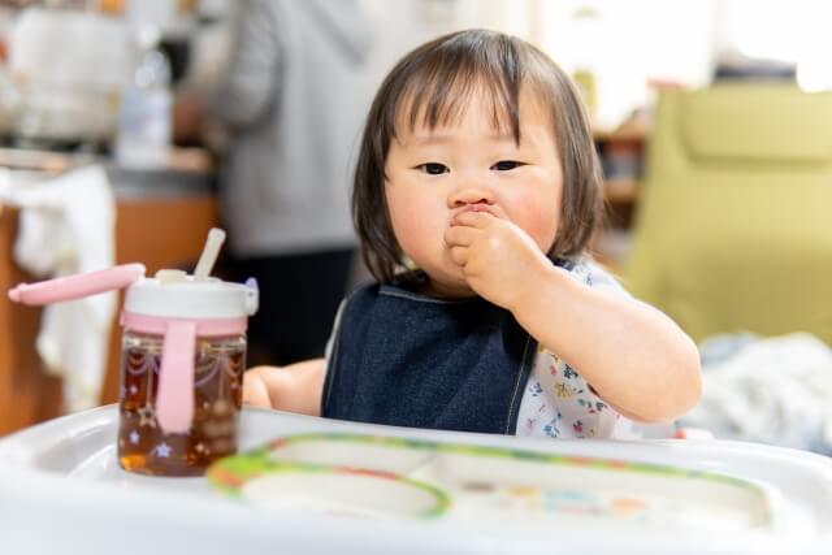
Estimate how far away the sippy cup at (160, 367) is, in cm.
87.6
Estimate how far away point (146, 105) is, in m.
2.62
